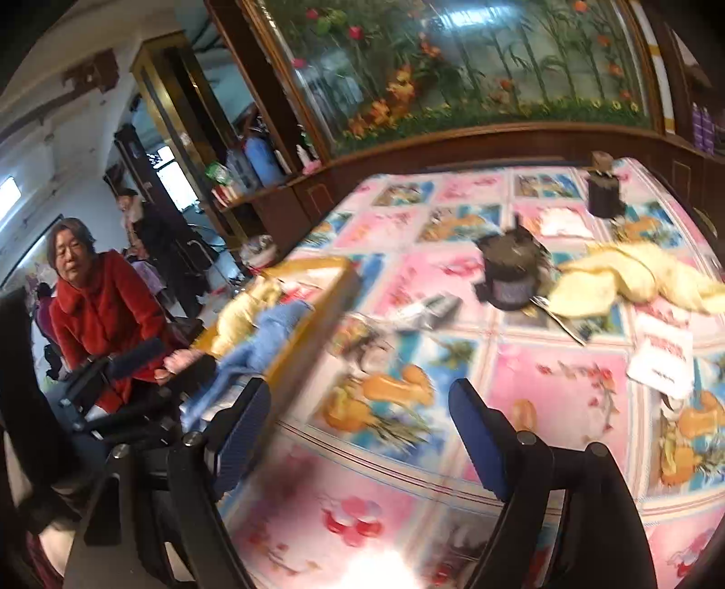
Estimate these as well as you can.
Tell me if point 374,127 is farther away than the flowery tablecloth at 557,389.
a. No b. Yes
b.

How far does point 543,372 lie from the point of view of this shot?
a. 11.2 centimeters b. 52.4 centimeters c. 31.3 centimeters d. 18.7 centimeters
d.

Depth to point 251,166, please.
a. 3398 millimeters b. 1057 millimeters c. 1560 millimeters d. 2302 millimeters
c.

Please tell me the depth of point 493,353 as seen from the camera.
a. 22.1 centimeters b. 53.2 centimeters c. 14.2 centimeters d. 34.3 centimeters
a.

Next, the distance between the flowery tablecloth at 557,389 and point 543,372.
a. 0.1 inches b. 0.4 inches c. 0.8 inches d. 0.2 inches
c.

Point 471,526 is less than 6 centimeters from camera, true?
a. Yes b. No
b.

